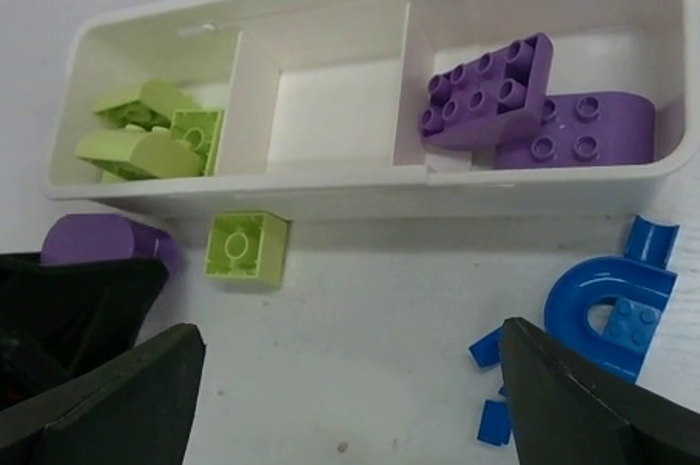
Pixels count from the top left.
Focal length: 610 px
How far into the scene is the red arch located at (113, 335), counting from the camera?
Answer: This image doesn't seem to have a red arch in it.
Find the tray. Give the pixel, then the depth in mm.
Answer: (491, 190), 216 mm
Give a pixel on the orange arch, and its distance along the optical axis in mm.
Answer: The camera can't see the orange arch from here.
